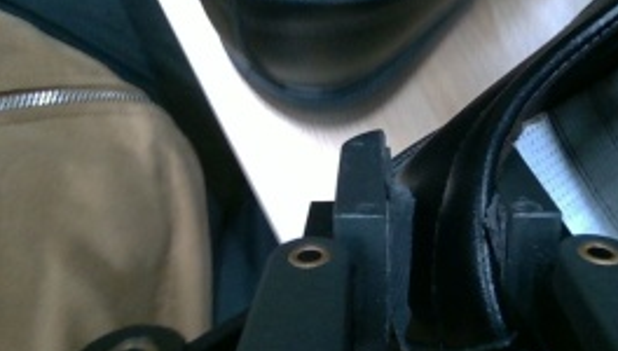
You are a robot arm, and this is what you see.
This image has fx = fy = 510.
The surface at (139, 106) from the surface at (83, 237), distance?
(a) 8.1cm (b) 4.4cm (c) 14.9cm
(a)
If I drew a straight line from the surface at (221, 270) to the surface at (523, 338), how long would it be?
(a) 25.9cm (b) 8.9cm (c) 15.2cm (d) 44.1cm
(a)
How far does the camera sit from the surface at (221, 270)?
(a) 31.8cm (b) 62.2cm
(a)
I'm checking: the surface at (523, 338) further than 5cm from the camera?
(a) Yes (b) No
(a)
